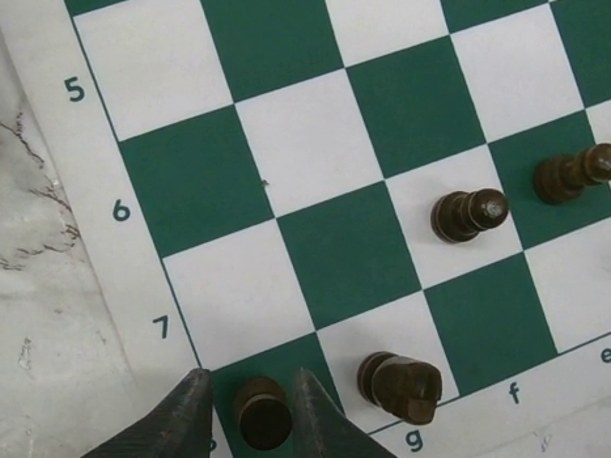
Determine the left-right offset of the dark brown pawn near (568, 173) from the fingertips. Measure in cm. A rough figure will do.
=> Right by 10 cm.
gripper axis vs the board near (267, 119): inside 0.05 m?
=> Yes.
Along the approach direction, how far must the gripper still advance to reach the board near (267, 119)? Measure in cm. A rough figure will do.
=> 8 cm.
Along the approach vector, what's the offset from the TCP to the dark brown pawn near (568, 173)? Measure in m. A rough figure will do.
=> 0.06 m.
